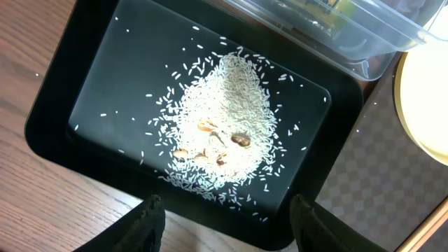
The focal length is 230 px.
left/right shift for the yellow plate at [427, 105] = 23.0 centimeters right
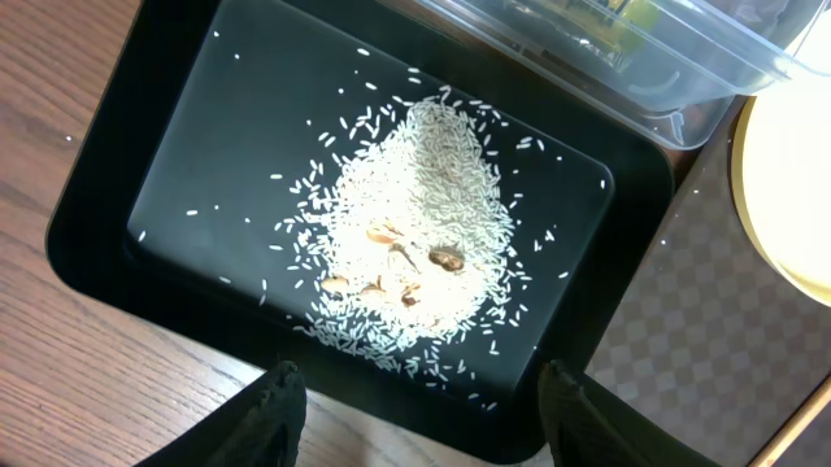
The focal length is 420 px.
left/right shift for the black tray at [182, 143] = 13.2 centimeters left
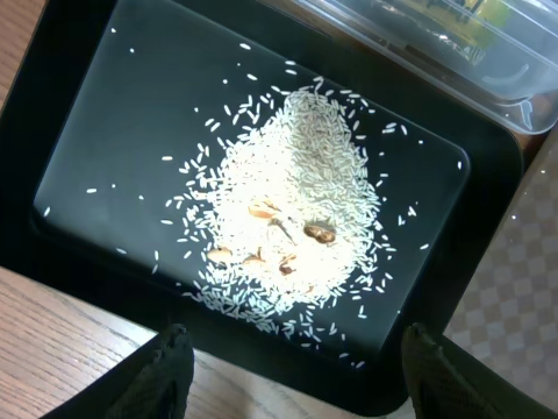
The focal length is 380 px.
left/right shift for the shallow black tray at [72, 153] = 13.9 centimeters left
